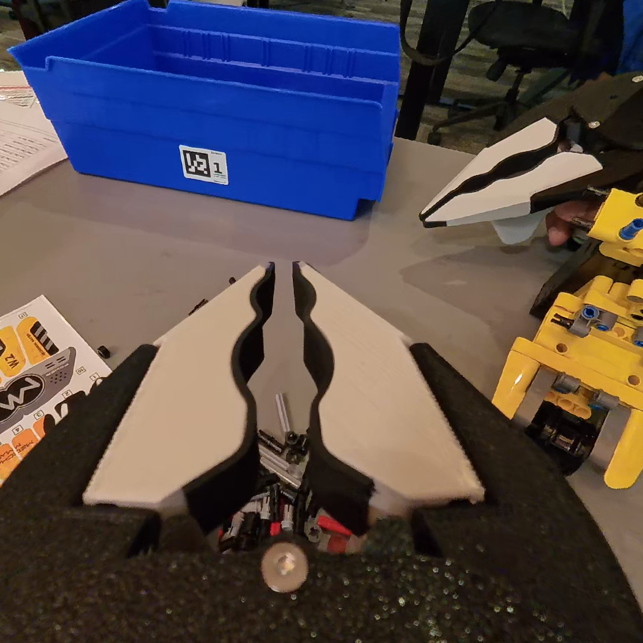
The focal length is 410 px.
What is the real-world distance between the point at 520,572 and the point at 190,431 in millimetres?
55

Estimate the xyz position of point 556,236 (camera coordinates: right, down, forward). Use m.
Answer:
(0.174, -0.066, 0.322)

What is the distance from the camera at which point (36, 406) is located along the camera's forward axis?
0.209 metres

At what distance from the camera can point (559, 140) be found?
292 mm

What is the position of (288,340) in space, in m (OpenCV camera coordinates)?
(-0.023, 0.011, 0.260)

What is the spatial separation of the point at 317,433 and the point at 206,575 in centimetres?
3.0

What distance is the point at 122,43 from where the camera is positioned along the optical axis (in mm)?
387

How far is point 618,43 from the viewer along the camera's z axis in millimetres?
1641

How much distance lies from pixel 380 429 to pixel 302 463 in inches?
5.56

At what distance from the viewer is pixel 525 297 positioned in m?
0.311

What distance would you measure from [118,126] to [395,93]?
10.73 inches

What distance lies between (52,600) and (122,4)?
519 millimetres

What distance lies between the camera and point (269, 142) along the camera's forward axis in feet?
0.985

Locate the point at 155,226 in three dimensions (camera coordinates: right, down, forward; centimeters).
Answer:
(-13.8, -7.9, 32.0)

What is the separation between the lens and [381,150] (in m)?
0.290

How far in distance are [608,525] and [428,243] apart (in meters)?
0.214

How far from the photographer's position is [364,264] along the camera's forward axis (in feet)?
1.034

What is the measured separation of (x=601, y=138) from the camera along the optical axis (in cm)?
26.1
